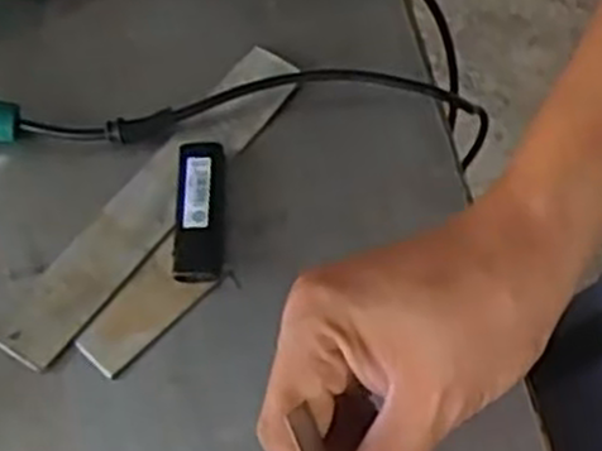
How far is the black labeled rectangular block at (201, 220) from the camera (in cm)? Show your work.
Edges: (203, 142), (197, 282)
Real size ≈ 7.3 cm
Size in the image = √((203 - 197)² + (282 - 142)²) = 140 px
Focal length ≈ 980 px
Distance = focal length · real size / size in the image = 980 · 7.3 / 140 = 51.1 cm
